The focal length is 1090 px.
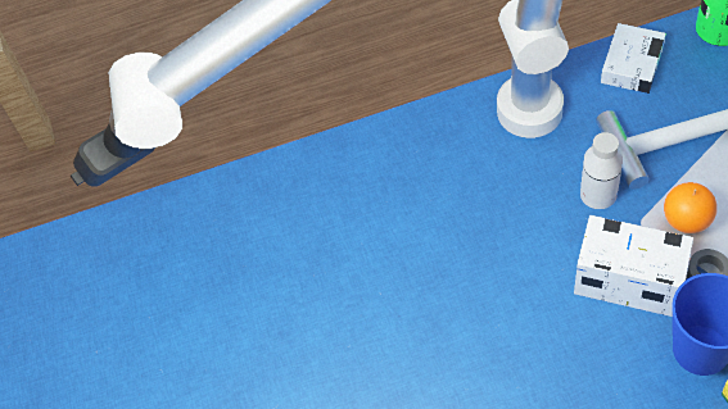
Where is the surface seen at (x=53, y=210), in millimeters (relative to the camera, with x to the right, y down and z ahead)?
(-657, 13, 2322)

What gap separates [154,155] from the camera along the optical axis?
7.792ft

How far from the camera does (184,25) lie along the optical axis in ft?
8.46

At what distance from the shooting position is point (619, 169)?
4.287 ft

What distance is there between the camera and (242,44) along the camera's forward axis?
1080mm

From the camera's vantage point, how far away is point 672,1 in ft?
8.10

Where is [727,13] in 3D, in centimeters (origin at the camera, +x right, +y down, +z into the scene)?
(48.1, -25.3, 142.8)

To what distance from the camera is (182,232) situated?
55.48 inches

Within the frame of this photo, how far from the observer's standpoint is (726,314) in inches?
48.26

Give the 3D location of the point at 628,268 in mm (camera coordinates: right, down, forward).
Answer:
(301, 73, 1235)

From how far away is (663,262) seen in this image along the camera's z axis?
4.051 ft

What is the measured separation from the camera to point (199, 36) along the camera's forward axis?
1.09m
